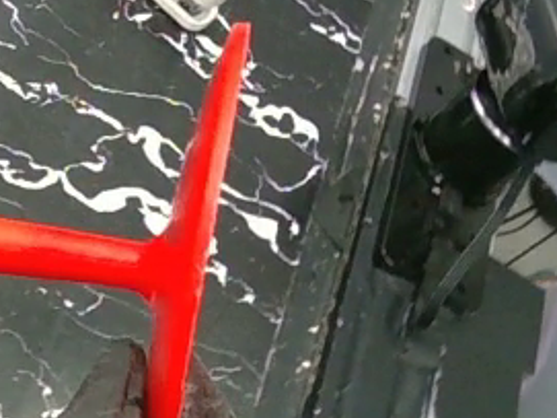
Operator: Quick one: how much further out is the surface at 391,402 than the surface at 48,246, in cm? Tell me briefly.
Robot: 34.5 cm, approximately.
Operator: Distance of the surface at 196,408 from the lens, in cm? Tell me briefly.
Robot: Depth: 10.8 cm.
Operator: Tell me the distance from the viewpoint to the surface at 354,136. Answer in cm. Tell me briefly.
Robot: Looks like 55.6 cm.
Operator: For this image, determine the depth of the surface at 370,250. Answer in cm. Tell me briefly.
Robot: About 51.9 cm from the camera.
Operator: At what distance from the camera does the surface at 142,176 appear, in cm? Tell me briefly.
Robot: Estimated at 46.4 cm.
